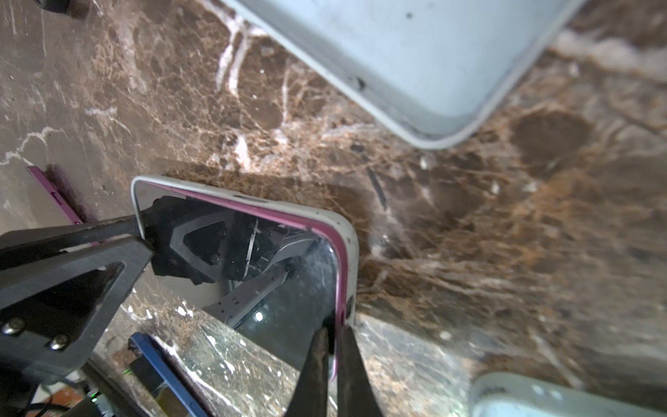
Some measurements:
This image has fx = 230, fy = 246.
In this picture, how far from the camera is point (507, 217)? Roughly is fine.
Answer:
7 centimeters
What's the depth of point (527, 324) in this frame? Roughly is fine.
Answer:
8 centimeters
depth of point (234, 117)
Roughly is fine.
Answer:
11 centimeters
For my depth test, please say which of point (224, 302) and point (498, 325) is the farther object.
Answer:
Point (224, 302)
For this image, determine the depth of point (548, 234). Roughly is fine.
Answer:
7 centimeters
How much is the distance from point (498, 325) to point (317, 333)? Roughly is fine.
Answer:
6 centimeters
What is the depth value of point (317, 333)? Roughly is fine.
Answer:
9 centimeters
